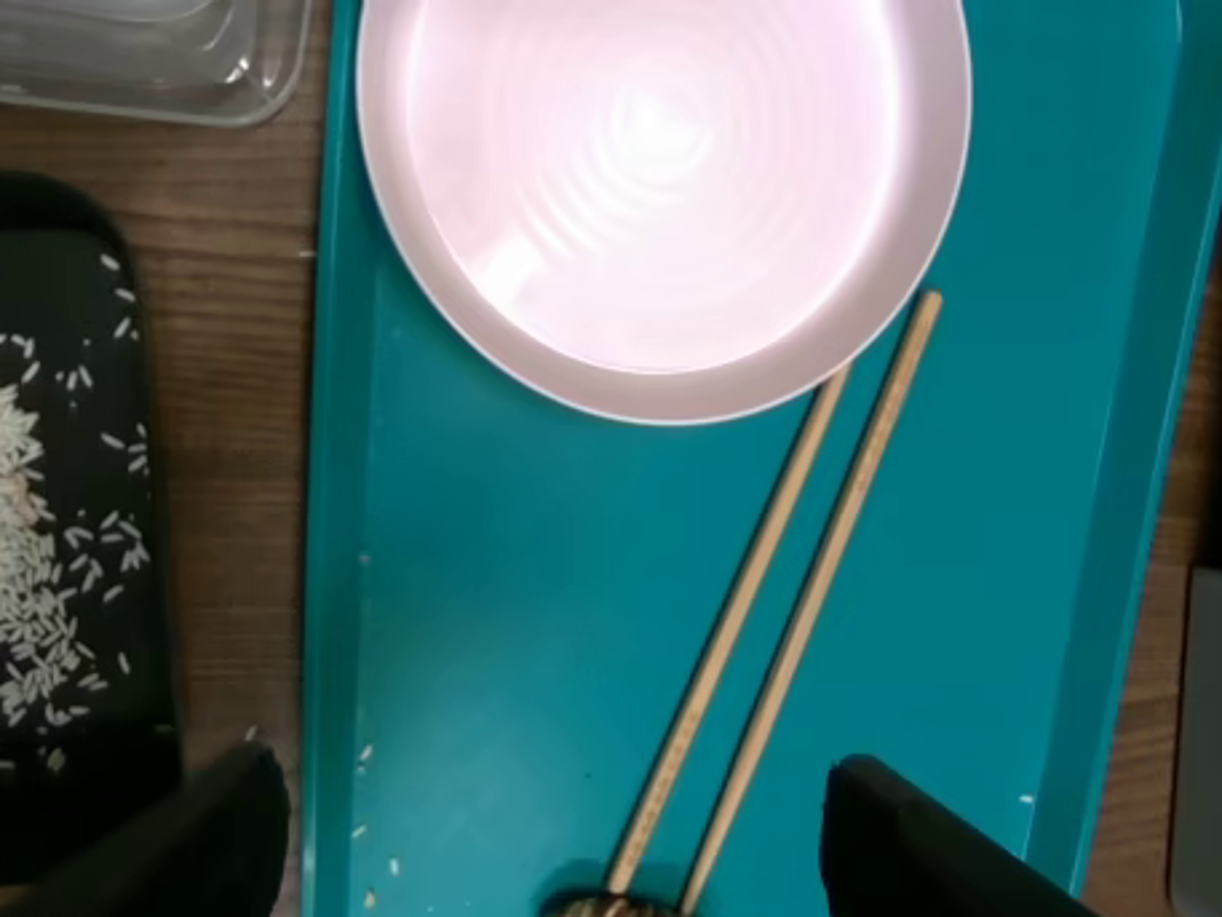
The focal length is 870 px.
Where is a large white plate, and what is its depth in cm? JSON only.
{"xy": [667, 169], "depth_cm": 27.0}
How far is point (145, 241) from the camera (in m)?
0.25
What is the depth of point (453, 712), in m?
0.29
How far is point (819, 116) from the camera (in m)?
0.28
